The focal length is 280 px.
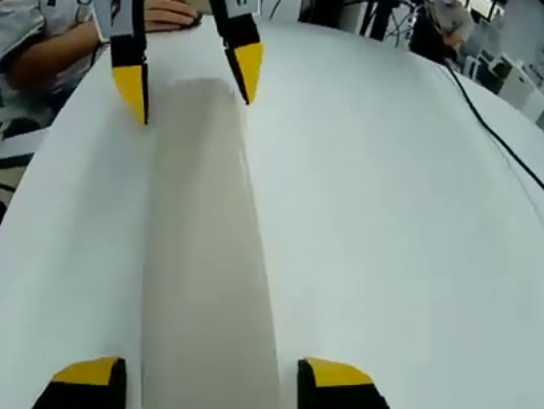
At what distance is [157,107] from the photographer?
0.722 feet

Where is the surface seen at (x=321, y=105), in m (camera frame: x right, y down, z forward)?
(0.050, -0.094, 0.257)

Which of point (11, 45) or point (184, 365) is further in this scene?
point (11, 45)

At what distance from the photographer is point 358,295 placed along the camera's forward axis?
15.2 cm

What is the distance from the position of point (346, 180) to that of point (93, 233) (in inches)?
6.90

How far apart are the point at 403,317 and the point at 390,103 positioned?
240 millimetres

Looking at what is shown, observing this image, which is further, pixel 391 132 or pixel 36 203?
pixel 391 132

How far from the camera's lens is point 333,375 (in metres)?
0.090

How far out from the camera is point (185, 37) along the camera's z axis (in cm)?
32.2

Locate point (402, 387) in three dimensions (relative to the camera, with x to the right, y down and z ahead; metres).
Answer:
(0.081, 0.098, 0.124)

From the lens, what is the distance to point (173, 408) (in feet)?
0.308

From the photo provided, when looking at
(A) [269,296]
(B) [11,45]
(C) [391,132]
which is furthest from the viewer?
(B) [11,45]

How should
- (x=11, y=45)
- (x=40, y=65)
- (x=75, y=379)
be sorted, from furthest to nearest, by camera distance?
(x=40, y=65) > (x=11, y=45) > (x=75, y=379)

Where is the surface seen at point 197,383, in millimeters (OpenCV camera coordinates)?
(-30, 78, 102)

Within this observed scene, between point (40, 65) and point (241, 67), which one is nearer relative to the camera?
point (241, 67)

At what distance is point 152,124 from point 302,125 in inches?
4.86

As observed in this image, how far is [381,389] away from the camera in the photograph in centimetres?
12.2

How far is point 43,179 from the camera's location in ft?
0.520

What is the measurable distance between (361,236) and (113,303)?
15.3 centimetres

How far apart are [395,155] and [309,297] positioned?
15.9cm

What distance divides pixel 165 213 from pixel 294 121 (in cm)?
14.1

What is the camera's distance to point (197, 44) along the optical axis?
0.310 metres

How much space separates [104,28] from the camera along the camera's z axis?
0.132 m
